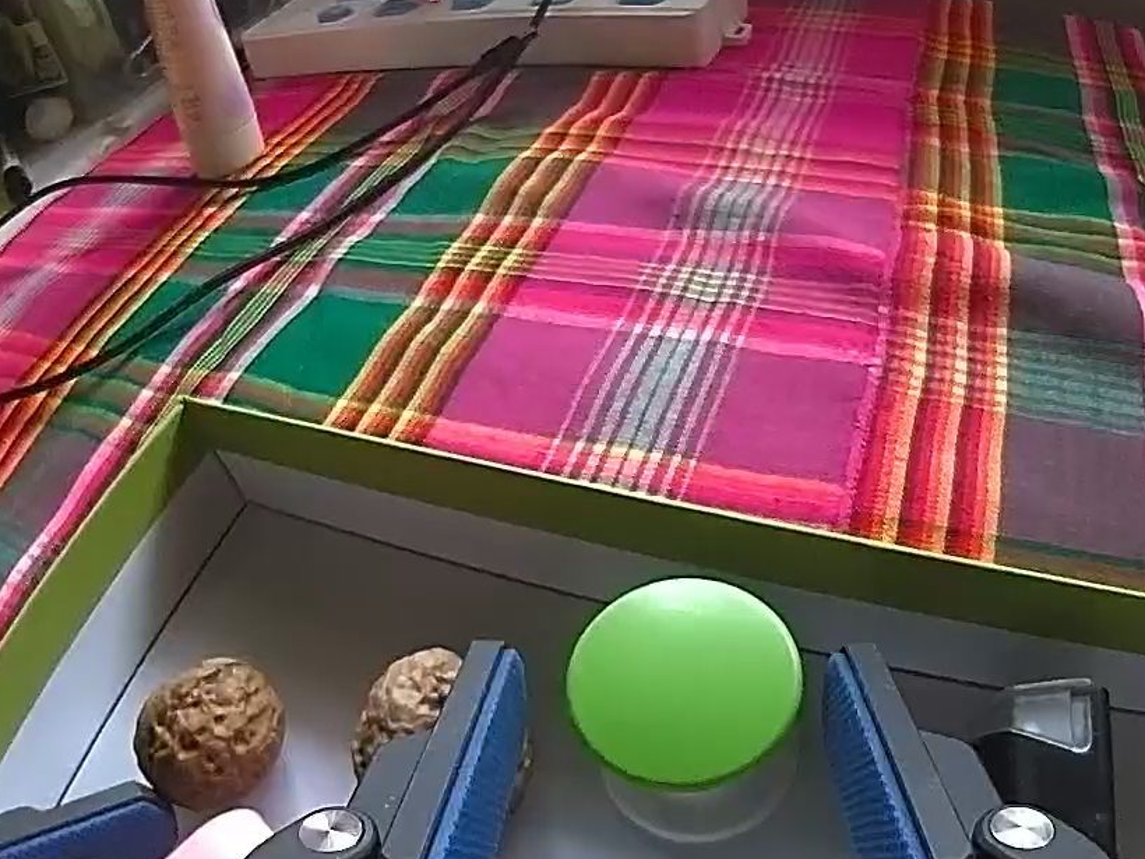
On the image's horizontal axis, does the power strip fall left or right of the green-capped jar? left
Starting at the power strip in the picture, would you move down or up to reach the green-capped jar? down
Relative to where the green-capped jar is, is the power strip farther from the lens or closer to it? farther
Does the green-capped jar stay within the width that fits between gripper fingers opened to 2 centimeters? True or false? false
